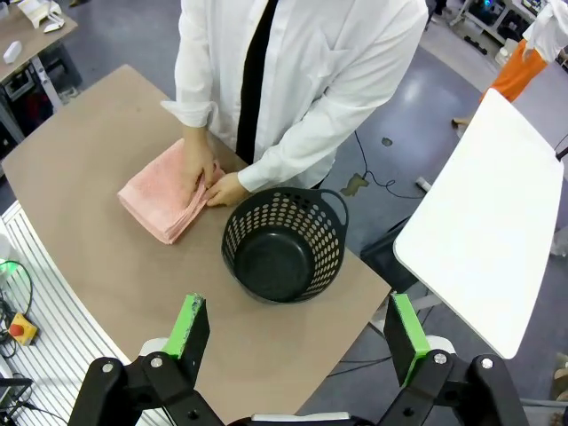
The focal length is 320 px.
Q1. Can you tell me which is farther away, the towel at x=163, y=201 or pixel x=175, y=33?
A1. pixel x=175, y=33

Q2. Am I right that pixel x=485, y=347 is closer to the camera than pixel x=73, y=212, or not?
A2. no

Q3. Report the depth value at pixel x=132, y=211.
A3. about 74.9 centimetres

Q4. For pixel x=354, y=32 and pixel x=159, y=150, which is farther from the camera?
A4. pixel x=159, y=150

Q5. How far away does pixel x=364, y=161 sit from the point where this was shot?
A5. about 209.1 centimetres

